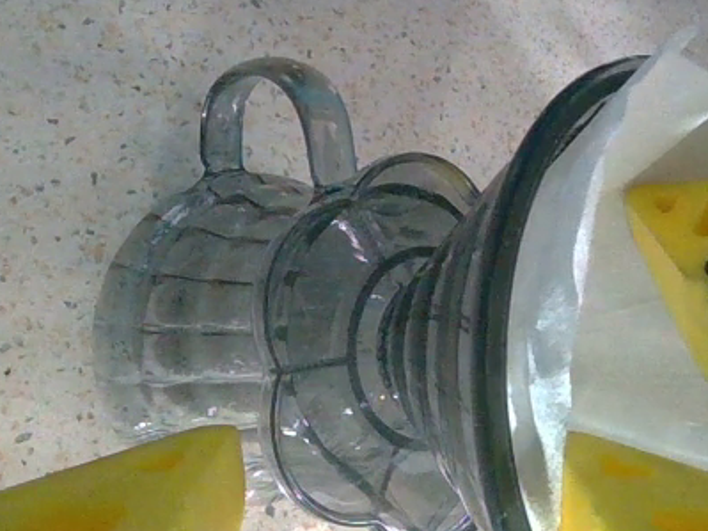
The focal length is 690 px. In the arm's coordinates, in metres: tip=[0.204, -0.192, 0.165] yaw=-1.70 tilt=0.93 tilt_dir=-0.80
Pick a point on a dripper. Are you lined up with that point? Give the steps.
Dripper: pixel (414, 322)
Where the gripper would land if it went straight down: (67, 401)
Offset right in the picture ≈ 0.024 m
Offset up in the picture ≈ 0.021 m
Picture right, in the arm's axes = (cos(yaw), sin(yaw)) = (cos(-1.70), sin(-1.70)) = (-0.129, -0.992)
Picture up, in the arm's axes = (-sin(yaw), cos(yaw)) = (0.992, -0.129)
Move = offset right × picture right + offset up × picture up = 0.024 × (-0.129, -0.992) + 0.021 × (0.992, -0.129) = (0.018, -0.027) m
Goal = tip + move = (0.204, -0.192) + (0.018, -0.027) = (0.222, -0.219) m
Distance to move = √(0.018² + (-0.027)²) = 0.032 m
Lined up (within 0.02 m)? 0.032 ≥ 0.02, so no
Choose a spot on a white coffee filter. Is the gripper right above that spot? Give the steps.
White coffee filter: pixel (618, 356)
Where the gripper would land if it went straight down: (67, 401)
Offset right in the picture ≈ 0.083 m
Offset up in the picture ≈ 0.015 m
Picture right, in the arm's axes = (cos(yaw), sin(yaw)) = (cos(-1.70), sin(-1.70)) = (-0.129, -0.992)
Picture up, in the arm's axes = (-sin(yaw), cos(yaw)) = (0.992, -0.129)
Move = offset right × picture right + offset up × picture up = 0.083 × (-0.129, -0.992) + 0.015 × (0.992, -0.129) = (0.004, -0.084) m
Goal = tip + move = (0.204, -0.192) + (0.004, -0.084) = (0.208, -0.276) m
Distance to move = √(0.004² + (-0.084)²) = 0.084 m
Lined up (within 0.02 m)? 0.084 ≥ 0.02, so no
